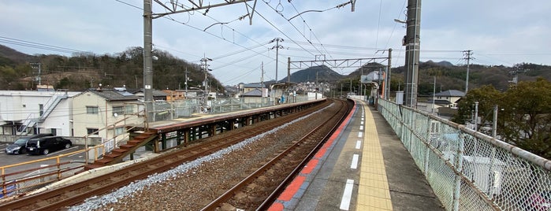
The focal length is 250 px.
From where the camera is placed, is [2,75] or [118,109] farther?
[2,75]

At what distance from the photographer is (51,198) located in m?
5.47

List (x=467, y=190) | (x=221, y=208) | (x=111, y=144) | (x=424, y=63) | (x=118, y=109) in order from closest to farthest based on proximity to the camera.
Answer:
(x=467, y=190) → (x=221, y=208) → (x=111, y=144) → (x=118, y=109) → (x=424, y=63)

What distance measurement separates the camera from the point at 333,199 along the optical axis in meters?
4.45

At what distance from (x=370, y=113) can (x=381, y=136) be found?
1373cm

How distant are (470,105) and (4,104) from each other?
61.4m

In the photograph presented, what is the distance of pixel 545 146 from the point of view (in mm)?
19250

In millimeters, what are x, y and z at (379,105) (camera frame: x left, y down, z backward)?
(-10922, -41, -26656)

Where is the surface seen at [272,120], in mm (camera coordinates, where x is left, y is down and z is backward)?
(241, 1113, -19391)

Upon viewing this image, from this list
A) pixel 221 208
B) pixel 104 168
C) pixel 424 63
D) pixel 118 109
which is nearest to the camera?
pixel 221 208

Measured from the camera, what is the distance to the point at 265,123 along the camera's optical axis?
17109mm

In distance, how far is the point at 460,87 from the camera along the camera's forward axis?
76.2 metres

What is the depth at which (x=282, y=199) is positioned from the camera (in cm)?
451

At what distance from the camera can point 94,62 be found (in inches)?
2362

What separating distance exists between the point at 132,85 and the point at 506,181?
7490cm

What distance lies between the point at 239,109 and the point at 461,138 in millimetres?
17180

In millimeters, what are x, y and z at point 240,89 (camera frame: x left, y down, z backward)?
(9419, -4291, -67438)

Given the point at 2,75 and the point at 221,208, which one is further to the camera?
the point at 2,75

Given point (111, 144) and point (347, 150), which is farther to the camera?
point (111, 144)

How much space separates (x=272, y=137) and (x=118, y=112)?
7.13m

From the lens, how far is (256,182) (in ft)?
19.9

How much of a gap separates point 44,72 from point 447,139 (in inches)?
2805

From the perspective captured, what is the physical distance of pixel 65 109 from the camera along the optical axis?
31984 millimetres
